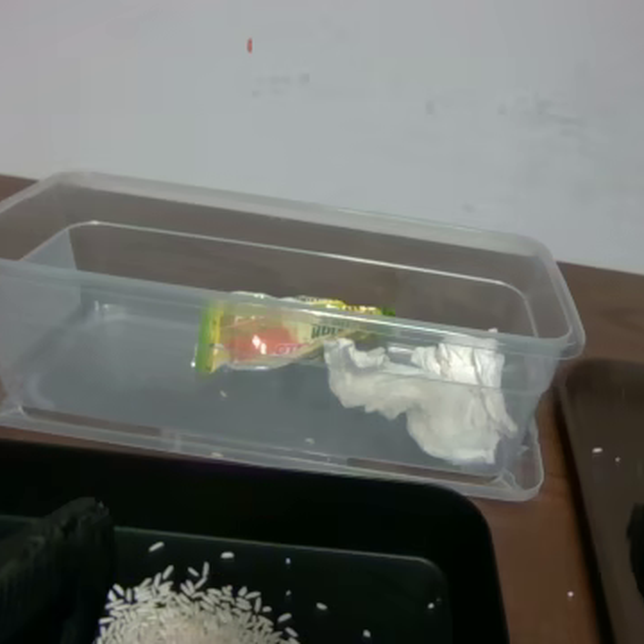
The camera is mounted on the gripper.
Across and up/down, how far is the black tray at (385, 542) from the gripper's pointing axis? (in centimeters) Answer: right: 0.8 / down: 14.6
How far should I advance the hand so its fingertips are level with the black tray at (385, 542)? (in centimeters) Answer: 13.4
